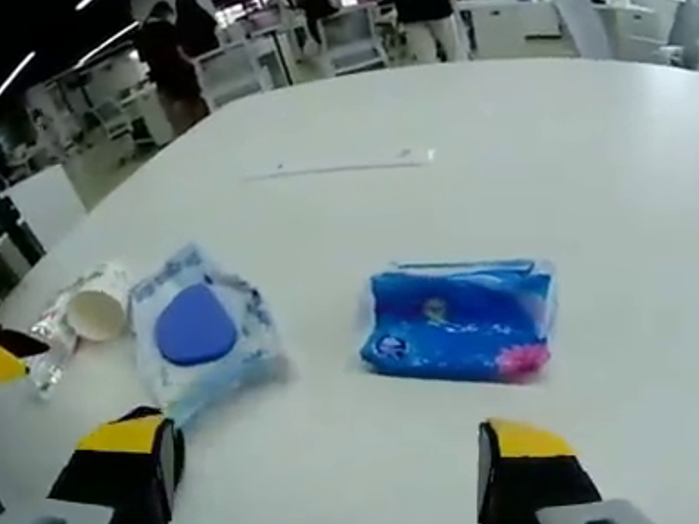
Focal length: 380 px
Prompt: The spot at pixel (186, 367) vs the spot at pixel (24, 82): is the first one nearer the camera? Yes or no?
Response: Yes.

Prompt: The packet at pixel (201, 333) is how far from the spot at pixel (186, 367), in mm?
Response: Approximately 35 millimeters.

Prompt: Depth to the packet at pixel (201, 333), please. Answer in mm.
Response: Approximately 320 millimeters.

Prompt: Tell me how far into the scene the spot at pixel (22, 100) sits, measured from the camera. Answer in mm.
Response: Approximately 3708 millimeters.

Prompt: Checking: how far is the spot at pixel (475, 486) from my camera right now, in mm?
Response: Approximately 182 millimeters.

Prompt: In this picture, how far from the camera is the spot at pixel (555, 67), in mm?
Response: Approximately 731 millimeters.

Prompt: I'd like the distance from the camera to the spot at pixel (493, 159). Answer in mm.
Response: Approximately 451 millimeters.

